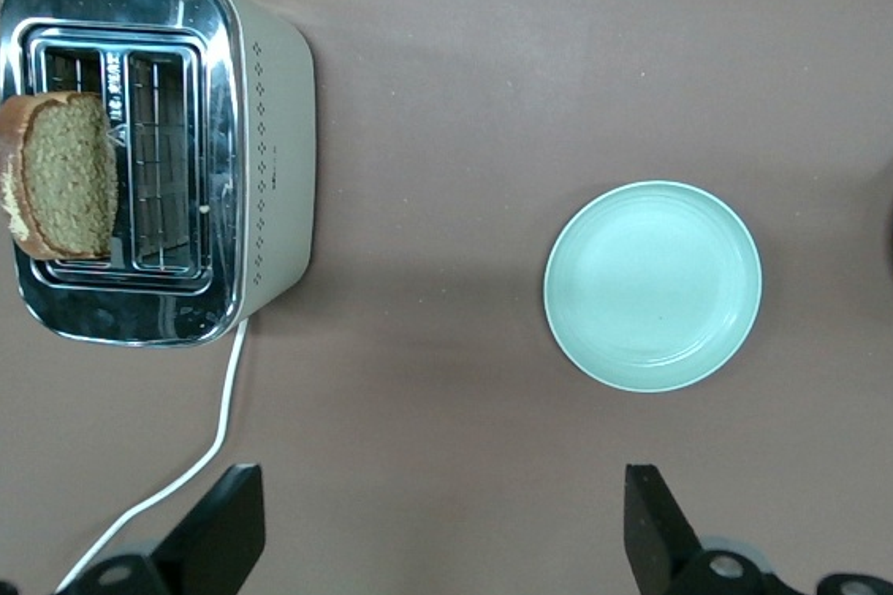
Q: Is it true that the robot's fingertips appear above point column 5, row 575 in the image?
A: Yes
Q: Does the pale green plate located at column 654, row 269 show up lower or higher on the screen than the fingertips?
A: Higher
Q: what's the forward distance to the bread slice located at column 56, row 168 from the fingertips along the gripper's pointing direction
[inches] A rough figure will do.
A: Around 8 in
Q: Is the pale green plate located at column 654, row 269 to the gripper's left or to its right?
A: Right
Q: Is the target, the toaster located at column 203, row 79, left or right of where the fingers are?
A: Left
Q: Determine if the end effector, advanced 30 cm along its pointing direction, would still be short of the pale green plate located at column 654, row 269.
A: Yes
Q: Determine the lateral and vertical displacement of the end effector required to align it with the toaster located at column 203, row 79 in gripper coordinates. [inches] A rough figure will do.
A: Left by 6 in / up by 6 in
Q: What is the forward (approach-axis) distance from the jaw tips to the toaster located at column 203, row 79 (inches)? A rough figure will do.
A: Around 9 in
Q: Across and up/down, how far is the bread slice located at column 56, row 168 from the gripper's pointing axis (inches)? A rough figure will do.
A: Left by 10 in / up by 4 in
